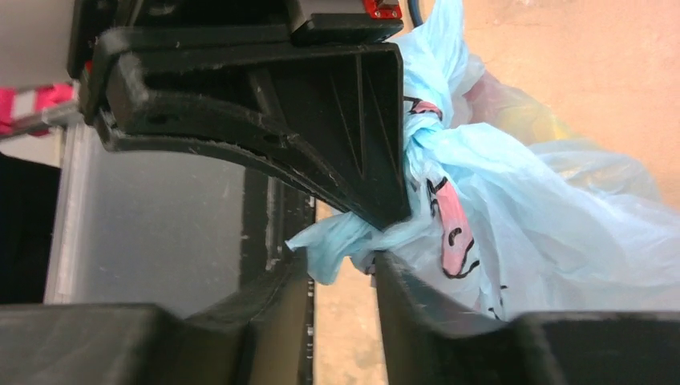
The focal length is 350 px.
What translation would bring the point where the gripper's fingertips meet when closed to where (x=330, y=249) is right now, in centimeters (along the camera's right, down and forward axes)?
(-0.5, -0.5, -0.3)

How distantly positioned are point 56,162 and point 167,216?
51.0 cm

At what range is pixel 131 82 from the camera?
7.7cm

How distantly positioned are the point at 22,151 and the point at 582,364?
45.14 inches

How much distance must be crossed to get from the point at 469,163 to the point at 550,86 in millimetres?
263

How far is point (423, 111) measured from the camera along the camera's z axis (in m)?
0.16

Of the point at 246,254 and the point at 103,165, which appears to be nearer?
the point at 246,254

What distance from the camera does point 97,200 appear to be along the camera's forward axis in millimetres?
637

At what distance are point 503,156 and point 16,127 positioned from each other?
102.5 centimetres

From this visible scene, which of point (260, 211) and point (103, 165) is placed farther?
point (103, 165)

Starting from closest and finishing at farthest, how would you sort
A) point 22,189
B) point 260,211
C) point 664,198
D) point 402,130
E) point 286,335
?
point 286,335 → point 402,130 → point 664,198 → point 260,211 → point 22,189

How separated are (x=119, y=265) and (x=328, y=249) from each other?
586 mm

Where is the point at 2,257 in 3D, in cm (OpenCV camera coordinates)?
(-76.3, 13.2, 76.3)

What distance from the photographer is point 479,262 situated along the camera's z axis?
0.15 meters

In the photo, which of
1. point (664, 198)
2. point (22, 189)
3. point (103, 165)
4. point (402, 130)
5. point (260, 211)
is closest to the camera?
point (402, 130)

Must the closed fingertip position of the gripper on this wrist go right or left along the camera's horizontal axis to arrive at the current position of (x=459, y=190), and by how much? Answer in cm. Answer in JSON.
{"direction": "right", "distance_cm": 5.2}

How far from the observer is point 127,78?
0.08 meters

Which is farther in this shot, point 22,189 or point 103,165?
point 22,189

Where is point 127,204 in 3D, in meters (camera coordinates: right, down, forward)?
(-0.377, 0.012, 0.595)

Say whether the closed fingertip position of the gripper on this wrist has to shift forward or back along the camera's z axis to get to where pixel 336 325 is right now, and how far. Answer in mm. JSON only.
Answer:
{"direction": "forward", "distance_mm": 259}

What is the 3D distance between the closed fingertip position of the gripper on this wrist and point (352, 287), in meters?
0.27

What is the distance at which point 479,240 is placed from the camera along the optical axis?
15.5cm

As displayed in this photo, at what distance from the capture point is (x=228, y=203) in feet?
1.62

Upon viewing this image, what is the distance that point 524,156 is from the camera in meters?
0.14

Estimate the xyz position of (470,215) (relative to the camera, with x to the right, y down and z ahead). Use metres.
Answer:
(0.055, 0.008, 0.155)

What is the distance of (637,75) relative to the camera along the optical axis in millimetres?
311

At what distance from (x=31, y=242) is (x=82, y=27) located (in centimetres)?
99.1
